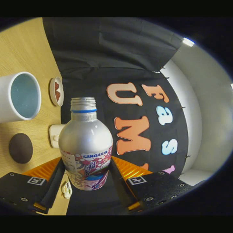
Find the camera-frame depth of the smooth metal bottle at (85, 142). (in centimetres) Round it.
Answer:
10 cm.
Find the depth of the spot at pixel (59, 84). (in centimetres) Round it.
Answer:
52 cm.
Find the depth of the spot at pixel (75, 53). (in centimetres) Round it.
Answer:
73 cm.
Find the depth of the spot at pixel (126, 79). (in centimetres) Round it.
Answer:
104 cm.
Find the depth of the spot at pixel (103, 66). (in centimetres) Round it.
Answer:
97 cm.
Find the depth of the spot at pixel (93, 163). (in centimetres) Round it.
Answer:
10 cm.
